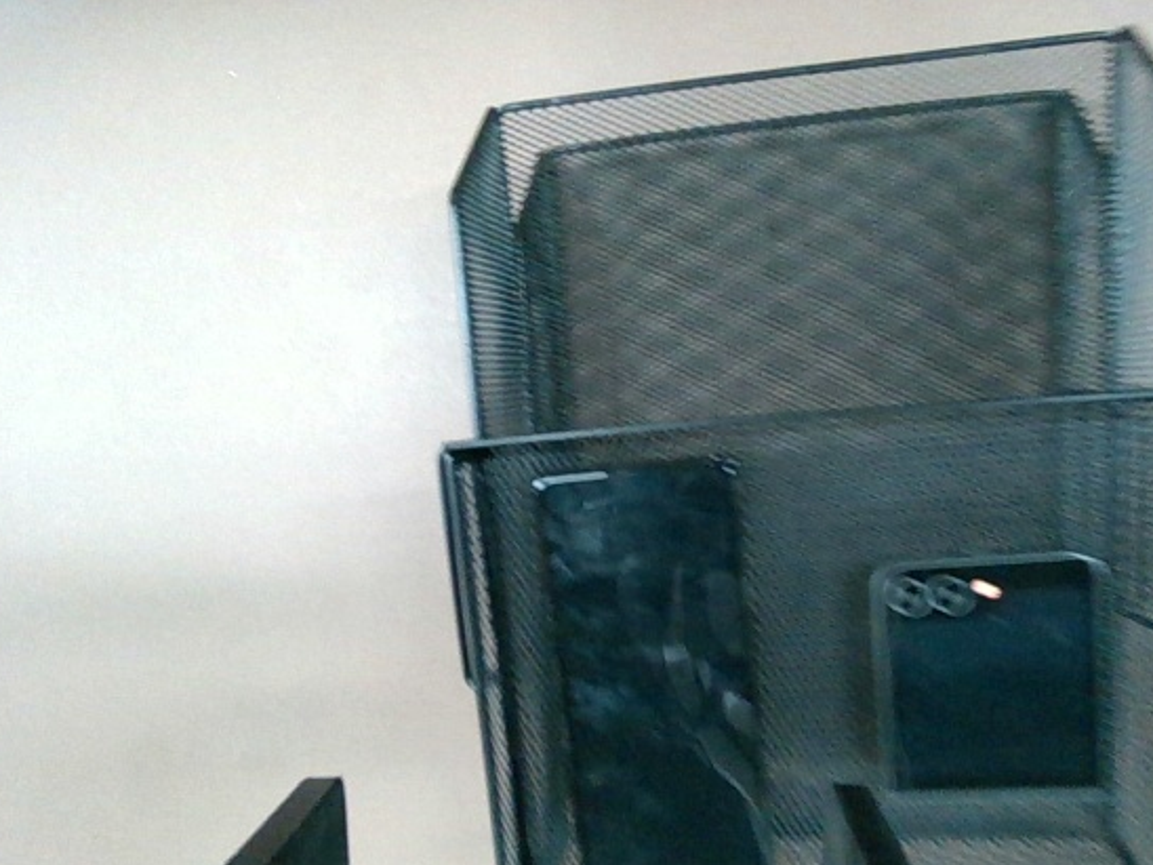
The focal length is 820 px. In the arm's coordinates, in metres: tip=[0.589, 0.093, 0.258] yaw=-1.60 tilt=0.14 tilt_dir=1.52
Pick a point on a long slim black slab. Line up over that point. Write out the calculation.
Long slim black slab: at (651, 674)
Where the gripper would land: (663, 634)
Gap right in the picture ~ -0.005 m
Gap up in the picture ~ -0.015 m
Picture right, in the arm's axes = (cos(yaw), sin(yaw)) = (cos(-1.60), sin(-1.60)) = (-0.029, -1.000)
Picture up, in the arm's axes = (-sin(yaw), cos(yaw)) = (1.000, -0.029)
Move = gap right * picture right + gap up * picture up = -0.005 * (-0.029, -1.000) + (-0.015) * (1.000, -0.029) = (-0.015, 0.005) m
Target = tip + move = (0.589, 0.093) + (-0.015, 0.005) = (0.574, 0.098) m
Distance to move = sqrt((-0.015)**2 + 0.005**2) = 0.016 m
Lined up to begin with (within 0.02 m)? 0.016 < 0.02, so yes
